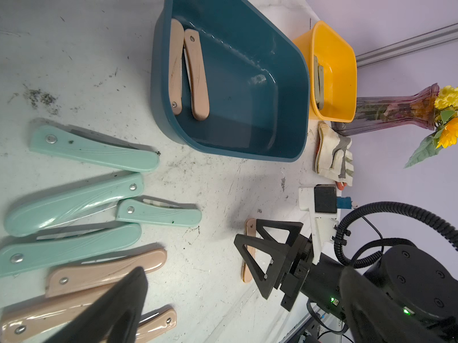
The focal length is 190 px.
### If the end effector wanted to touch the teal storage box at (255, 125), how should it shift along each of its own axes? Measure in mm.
16 millimeters to the right, 2 millimeters up, 262 millimeters forward

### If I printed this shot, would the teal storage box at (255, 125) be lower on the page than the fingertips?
no

